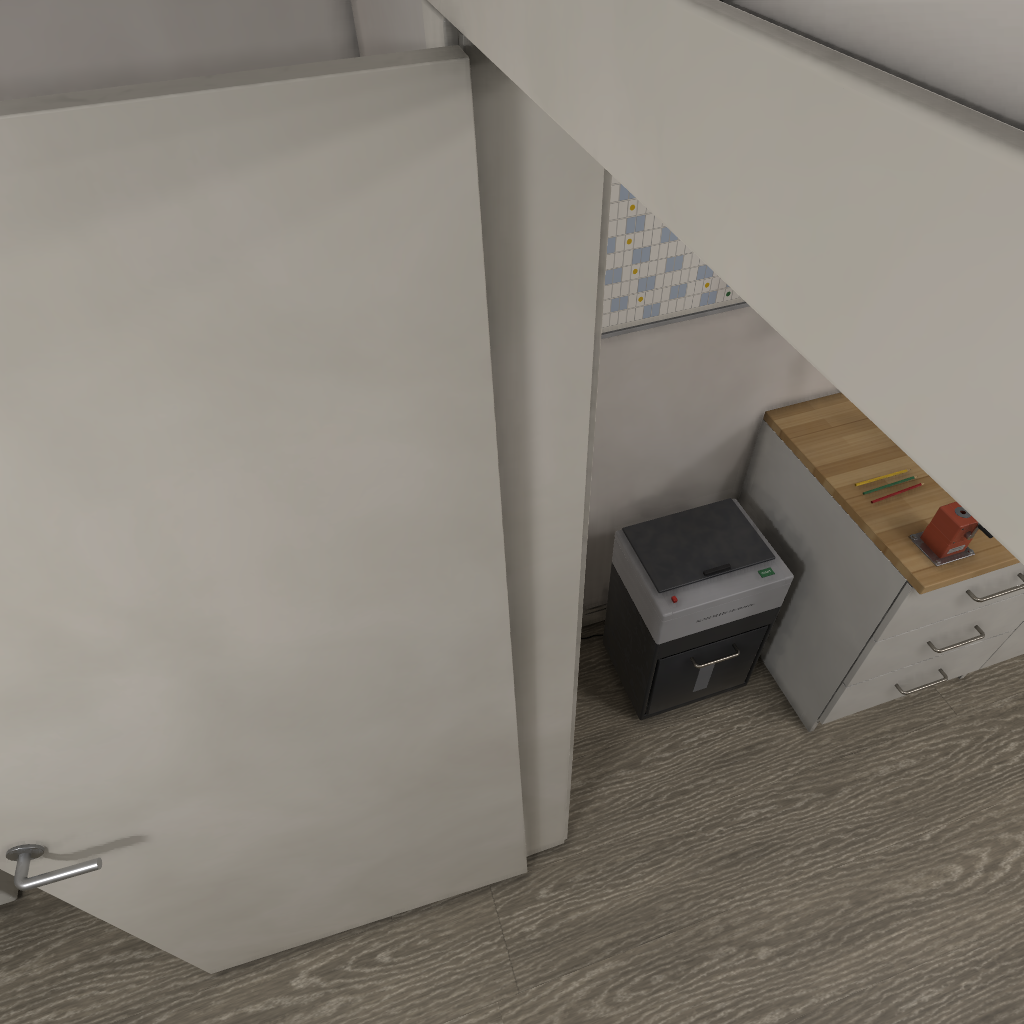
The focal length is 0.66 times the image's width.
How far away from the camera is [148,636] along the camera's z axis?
2.753ft

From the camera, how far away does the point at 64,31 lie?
38.48 inches

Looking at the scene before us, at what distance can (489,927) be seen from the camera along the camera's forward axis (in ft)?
6.293

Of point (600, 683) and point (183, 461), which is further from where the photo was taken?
point (600, 683)

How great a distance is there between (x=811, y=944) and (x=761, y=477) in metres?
1.305

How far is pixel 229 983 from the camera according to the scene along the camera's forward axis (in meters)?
1.852

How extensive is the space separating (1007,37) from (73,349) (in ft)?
2.061

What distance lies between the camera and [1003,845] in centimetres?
201.0

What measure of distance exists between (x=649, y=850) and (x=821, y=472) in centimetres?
119.8

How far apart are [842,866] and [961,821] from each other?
40.7 centimetres

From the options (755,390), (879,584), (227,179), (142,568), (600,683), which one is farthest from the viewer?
(600,683)

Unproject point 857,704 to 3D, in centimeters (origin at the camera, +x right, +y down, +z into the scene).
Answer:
(107.1, 59.7, 214.1)

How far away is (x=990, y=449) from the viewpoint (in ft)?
0.520

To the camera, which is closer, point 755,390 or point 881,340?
point 881,340

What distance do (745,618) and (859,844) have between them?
75.5 centimetres

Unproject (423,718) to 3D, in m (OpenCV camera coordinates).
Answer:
(-0.151, 0.351, 1.175)

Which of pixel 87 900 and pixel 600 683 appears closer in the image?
pixel 87 900

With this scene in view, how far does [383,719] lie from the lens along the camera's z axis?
114.0cm

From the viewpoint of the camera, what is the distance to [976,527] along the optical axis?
155.6 cm

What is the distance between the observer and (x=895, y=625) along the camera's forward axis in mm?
1773

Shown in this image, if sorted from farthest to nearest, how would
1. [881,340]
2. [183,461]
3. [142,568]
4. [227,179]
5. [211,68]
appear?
[211,68] > [142,568] > [183,461] > [227,179] > [881,340]

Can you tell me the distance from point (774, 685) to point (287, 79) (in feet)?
7.718

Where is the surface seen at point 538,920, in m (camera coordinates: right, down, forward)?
(0.074, 1.139, 1.925)
